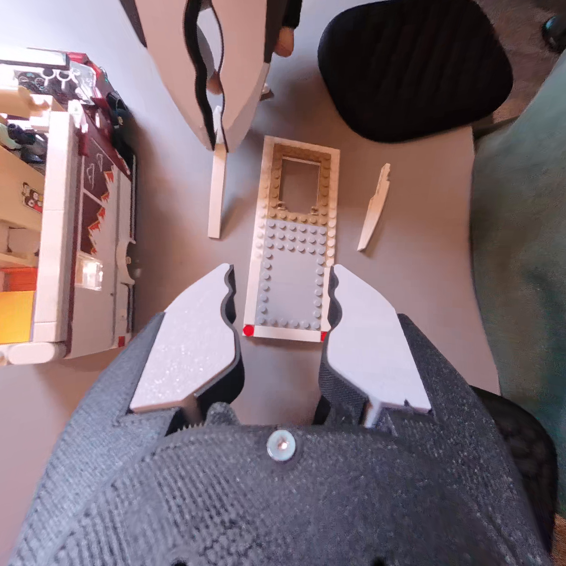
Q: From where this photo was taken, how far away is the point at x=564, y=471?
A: 0.174 meters
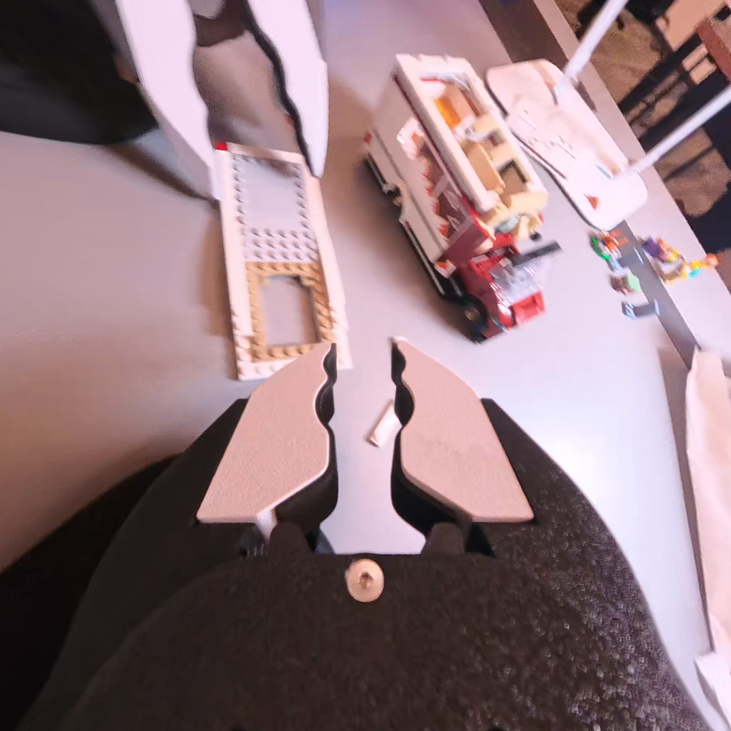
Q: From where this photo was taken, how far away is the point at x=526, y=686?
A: 0.040 meters
